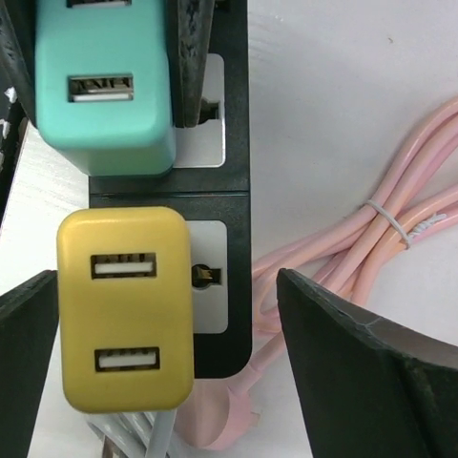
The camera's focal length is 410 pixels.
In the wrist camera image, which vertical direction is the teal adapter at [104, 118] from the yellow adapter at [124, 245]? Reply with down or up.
Up
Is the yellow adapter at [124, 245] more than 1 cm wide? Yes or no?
Yes
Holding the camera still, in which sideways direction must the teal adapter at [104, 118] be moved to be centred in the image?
Right
